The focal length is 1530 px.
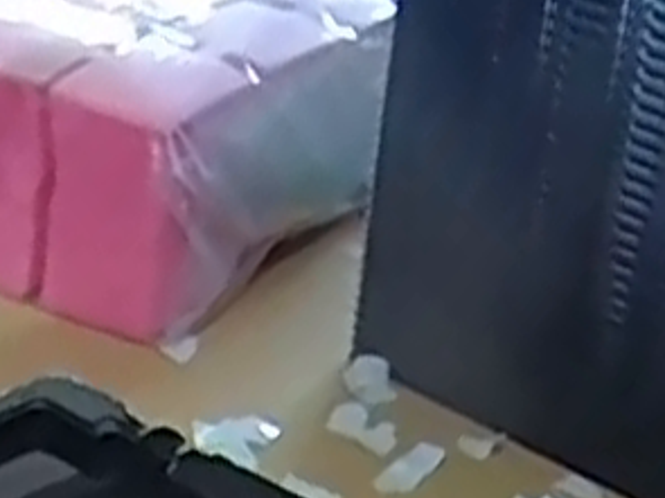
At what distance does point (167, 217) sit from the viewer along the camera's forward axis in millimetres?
787

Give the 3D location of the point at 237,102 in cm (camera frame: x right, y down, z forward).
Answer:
(-5.2, -8.1, 84.3)

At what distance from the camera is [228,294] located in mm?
863

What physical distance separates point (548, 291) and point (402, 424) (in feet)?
0.335

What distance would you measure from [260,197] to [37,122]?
0.137 metres

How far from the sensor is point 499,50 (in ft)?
2.318

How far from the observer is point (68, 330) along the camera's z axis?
821 mm

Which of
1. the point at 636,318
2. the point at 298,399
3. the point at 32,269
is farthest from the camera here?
the point at 32,269

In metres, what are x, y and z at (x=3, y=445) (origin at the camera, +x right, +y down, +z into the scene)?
(-0.126, 0.075, 0.589)

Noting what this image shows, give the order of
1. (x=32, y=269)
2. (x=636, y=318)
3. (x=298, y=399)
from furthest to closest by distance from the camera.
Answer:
(x=32, y=269)
(x=298, y=399)
(x=636, y=318)

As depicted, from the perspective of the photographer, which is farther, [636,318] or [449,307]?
[449,307]

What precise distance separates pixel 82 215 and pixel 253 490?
297 millimetres

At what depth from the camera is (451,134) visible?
73.9 centimetres

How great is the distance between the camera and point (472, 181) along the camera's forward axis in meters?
0.735

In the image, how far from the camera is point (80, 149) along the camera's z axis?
801 mm

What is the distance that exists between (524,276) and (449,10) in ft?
0.427

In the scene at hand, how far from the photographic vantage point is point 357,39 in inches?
36.52

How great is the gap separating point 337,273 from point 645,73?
0.914ft

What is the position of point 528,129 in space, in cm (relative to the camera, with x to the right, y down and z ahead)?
(9.0, -5.5, 70.4)

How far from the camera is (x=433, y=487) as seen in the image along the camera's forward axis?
2.325 feet

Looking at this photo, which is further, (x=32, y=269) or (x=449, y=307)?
(x=32, y=269)

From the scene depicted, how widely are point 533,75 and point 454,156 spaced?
2.51 inches
